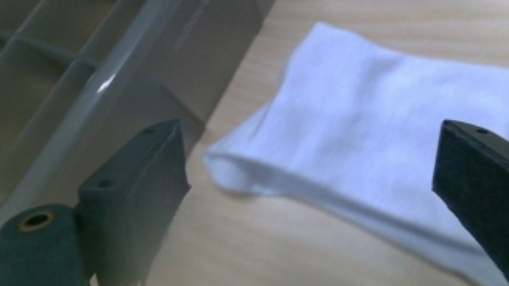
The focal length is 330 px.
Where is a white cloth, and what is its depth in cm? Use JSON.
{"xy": [336, 146], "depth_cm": 14.3}
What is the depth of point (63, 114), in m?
0.167
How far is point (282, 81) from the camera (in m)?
0.155
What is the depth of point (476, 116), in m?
0.151
